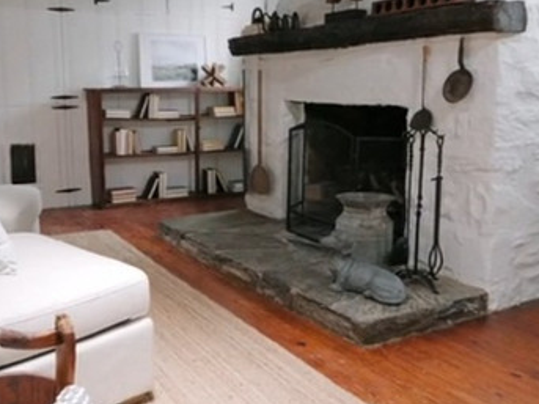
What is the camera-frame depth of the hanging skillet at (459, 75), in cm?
290.6
